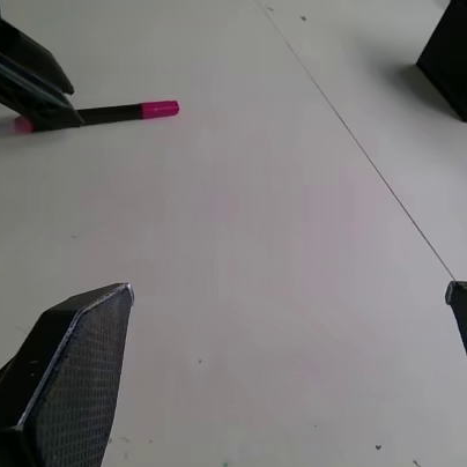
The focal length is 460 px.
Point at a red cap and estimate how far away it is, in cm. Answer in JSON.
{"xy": [164, 109], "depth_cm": 36.7}
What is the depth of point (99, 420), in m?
0.080
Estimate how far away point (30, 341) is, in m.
0.070
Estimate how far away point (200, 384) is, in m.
0.228
